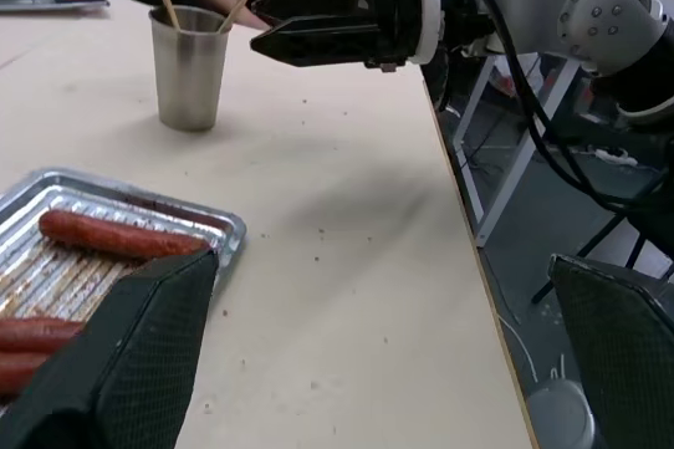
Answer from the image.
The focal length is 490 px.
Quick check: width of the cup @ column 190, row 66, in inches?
Approximately 2.1 in.

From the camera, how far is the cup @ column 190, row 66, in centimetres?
Approximately 39.2 cm.

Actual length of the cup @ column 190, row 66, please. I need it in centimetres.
Approximately 10.8 cm.

